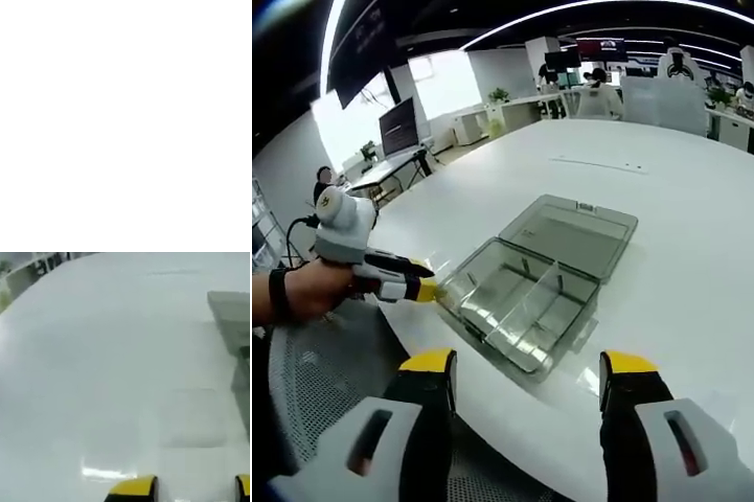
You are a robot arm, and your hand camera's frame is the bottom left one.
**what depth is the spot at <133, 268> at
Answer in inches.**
20.2 inches

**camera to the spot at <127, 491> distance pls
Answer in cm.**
9.0 centimeters

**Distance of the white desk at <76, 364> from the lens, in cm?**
24.4 centimeters

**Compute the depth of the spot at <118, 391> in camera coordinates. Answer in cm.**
19.6 centimeters

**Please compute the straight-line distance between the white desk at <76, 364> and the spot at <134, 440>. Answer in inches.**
5.2 inches

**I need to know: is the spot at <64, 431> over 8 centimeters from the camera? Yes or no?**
yes

